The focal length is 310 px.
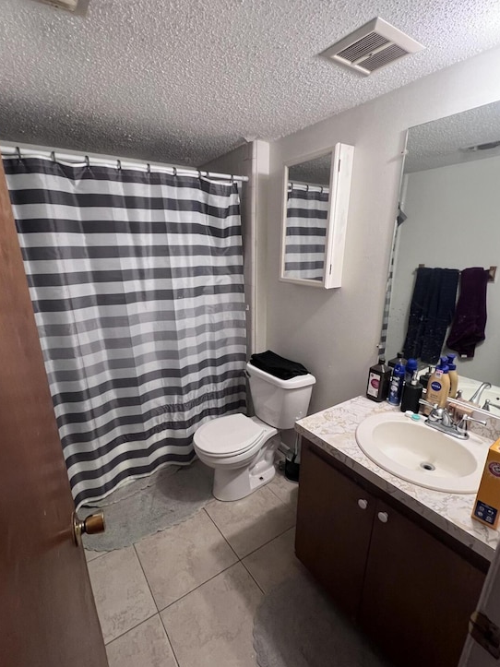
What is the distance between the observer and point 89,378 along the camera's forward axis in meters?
1.71

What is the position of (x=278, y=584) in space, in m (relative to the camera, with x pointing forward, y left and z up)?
(1.39, -0.13, -1.16)

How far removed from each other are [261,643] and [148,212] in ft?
6.77

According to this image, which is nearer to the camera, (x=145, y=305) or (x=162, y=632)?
(x=162, y=632)

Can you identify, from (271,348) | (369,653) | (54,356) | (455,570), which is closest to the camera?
(455,570)

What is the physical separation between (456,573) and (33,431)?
1.11 m

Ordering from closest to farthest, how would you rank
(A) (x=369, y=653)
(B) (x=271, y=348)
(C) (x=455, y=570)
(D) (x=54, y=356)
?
(C) (x=455, y=570), (A) (x=369, y=653), (D) (x=54, y=356), (B) (x=271, y=348)

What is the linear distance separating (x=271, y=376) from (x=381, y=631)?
1.19 metres

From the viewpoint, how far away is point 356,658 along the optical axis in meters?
1.14

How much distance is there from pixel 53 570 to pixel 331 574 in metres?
1.13

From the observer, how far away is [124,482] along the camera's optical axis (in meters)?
1.94

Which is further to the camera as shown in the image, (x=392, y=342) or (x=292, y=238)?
(x=292, y=238)

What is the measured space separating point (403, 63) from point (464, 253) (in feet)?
2.35

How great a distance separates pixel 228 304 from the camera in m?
2.13

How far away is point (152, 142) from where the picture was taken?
1892 mm

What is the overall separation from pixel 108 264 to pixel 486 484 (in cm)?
180

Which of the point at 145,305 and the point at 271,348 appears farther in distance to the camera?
the point at 271,348

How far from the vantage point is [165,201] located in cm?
179

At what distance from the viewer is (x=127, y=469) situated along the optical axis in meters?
1.94

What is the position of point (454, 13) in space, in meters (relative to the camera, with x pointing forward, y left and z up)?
(0.94, -0.58, 0.91)

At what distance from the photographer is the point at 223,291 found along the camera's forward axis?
6.90ft

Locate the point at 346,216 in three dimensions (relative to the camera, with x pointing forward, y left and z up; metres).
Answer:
(1.60, -0.48, 0.58)

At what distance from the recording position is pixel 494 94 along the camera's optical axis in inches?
44.2
